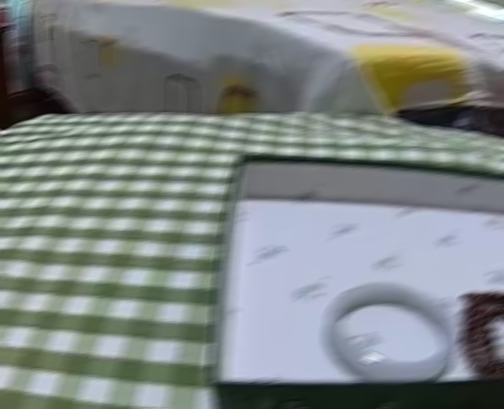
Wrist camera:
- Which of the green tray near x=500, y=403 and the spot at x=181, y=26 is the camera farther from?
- My answer is the spot at x=181, y=26.
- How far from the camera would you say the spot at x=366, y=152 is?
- Somewhere near 45.1 cm.
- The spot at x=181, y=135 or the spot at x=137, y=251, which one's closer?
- Looks like the spot at x=137, y=251.
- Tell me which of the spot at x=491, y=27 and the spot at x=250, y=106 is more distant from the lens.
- The spot at x=491, y=27 is further.
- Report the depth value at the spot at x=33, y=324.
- The spot at x=33, y=324 sits about 24.9 cm away.
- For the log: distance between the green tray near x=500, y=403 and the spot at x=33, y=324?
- Close to 24.5 cm.
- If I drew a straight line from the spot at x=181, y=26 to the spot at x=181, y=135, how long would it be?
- It's about 49.3 cm.
